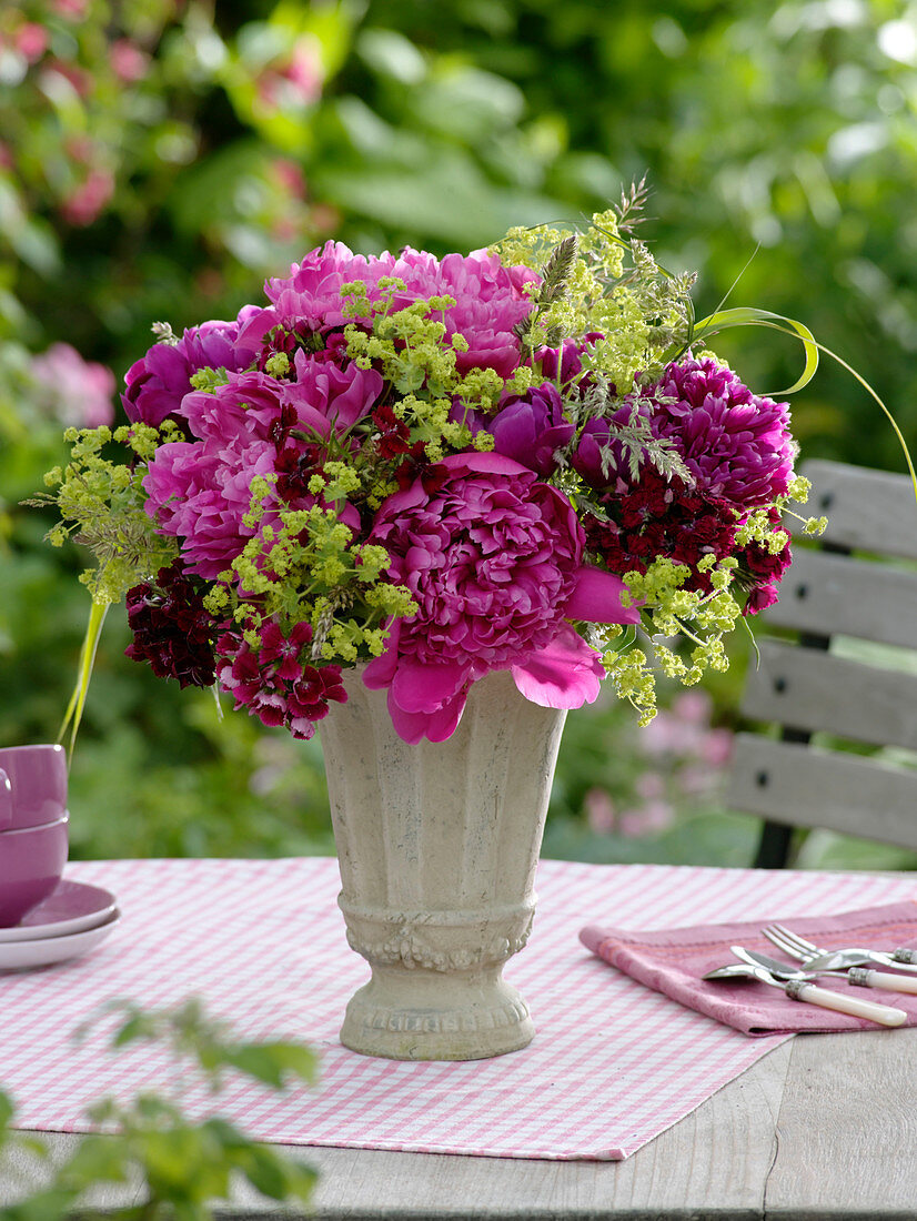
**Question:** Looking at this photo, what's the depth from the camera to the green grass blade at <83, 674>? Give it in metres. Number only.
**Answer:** 1.31

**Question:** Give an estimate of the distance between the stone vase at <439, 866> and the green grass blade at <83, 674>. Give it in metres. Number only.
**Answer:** 0.24

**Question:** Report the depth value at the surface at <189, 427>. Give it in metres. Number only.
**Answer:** 1.25

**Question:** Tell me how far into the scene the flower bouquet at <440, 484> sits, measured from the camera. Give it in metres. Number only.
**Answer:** 1.16

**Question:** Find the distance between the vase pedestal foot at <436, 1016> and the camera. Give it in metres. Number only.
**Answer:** 1.28

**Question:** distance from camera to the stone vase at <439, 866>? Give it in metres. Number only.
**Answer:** 1.26

